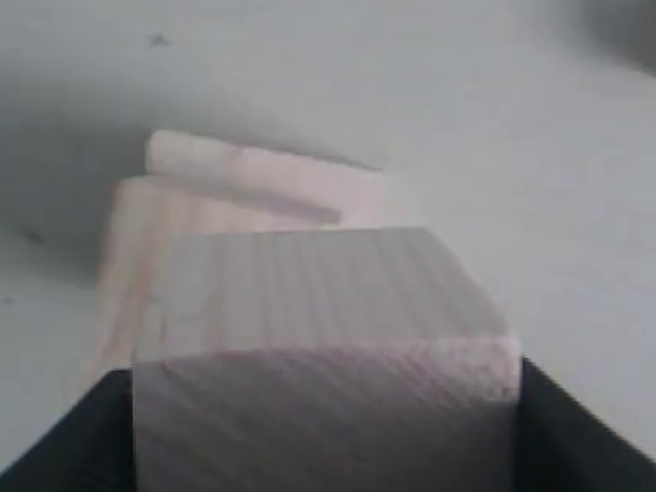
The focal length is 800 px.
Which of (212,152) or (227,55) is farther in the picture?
(227,55)

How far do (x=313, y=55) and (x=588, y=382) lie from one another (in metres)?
0.18

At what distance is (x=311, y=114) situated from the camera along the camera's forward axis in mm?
340

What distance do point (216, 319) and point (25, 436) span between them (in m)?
0.29

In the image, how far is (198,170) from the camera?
10.45 inches

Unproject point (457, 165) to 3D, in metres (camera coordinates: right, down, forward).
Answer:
(0.055, -0.034, 0.339)

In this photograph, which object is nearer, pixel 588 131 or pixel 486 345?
pixel 486 345

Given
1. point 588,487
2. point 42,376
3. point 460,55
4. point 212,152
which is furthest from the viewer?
point 42,376

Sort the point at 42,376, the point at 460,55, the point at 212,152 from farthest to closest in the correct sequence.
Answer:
1. the point at 42,376
2. the point at 460,55
3. the point at 212,152

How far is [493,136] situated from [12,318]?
225mm

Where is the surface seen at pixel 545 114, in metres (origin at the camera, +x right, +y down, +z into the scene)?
(0.091, -0.055, 0.336)

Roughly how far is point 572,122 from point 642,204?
0.147 ft

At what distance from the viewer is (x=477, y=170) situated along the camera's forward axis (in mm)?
339

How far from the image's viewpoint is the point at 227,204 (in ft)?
0.70

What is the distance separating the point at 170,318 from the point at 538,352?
265 millimetres

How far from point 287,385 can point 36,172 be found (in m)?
0.28

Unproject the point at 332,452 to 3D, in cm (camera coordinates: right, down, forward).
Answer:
(0.1, 2.5, 10.0)

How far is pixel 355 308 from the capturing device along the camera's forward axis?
0.362ft

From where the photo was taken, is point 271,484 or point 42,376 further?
point 42,376

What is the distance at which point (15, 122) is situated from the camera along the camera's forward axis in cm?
34.6

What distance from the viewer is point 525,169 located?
0.34 meters

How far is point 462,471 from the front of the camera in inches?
4.07

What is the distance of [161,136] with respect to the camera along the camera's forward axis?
0.27m
